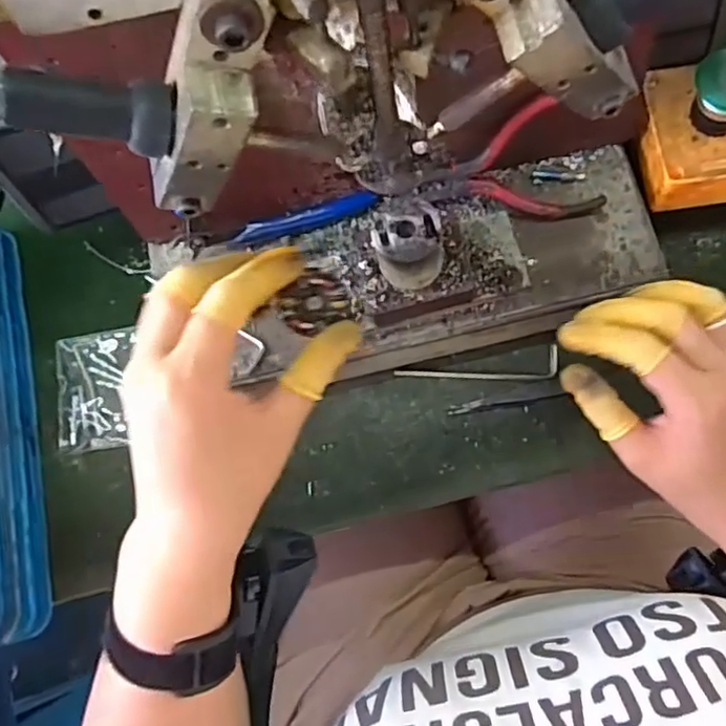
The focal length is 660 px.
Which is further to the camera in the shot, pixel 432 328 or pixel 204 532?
pixel 432 328

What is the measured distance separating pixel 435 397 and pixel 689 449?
6.06 inches

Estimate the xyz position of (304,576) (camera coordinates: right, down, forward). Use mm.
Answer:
(-30, 113, 353)

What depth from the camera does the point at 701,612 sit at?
1.028 feet

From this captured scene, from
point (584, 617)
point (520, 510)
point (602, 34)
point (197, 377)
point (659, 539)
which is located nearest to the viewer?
point (602, 34)

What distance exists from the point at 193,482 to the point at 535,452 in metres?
0.214

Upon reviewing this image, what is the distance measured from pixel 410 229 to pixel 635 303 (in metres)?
0.123

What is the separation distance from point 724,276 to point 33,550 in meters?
0.461

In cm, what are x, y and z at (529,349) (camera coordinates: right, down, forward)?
(10.8, -0.8, 41.7)

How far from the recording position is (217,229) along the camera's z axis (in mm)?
389

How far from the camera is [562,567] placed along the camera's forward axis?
0.531 meters

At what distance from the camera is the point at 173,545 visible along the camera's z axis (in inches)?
11.44

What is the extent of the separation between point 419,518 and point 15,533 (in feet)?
0.978

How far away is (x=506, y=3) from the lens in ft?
0.644

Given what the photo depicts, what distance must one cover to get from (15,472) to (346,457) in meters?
0.198

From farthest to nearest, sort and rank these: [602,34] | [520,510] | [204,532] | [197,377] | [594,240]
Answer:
[520,510] > [594,240] > [204,532] > [197,377] > [602,34]

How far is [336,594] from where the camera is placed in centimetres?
53.3

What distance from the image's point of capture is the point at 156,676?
30.6 centimetres

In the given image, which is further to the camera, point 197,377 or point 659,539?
point 659,539

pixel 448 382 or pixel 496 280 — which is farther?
pixel 448 382

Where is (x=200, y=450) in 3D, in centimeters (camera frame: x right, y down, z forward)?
(-6.6, 3.6, 27.6)

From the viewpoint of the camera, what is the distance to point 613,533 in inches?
20.65

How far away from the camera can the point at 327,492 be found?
41.2cm
